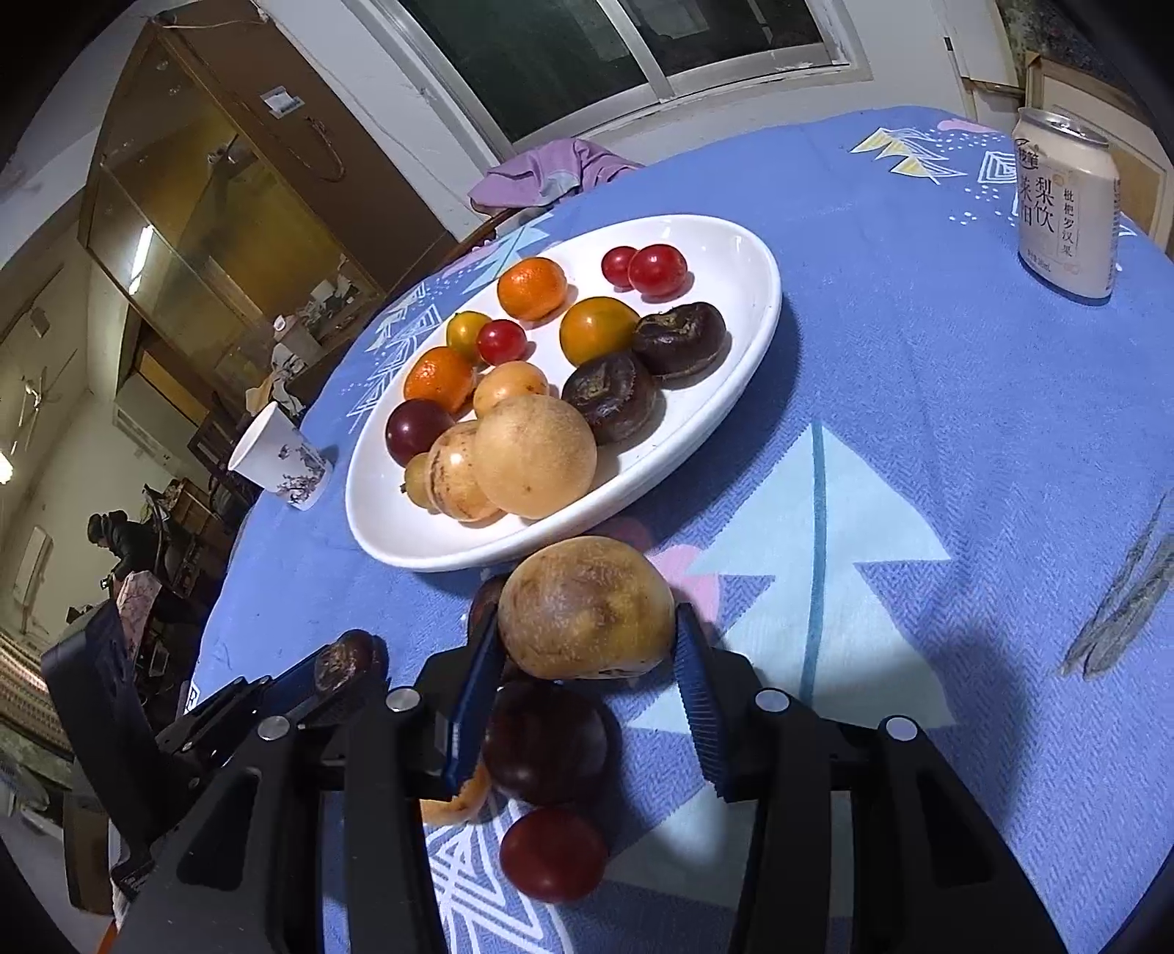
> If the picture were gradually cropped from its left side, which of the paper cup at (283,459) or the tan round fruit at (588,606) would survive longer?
The tan round fruit.
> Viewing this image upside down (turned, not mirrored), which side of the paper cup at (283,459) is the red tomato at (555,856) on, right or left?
Left.
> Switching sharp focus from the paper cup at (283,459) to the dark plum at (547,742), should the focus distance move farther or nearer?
Nearer.
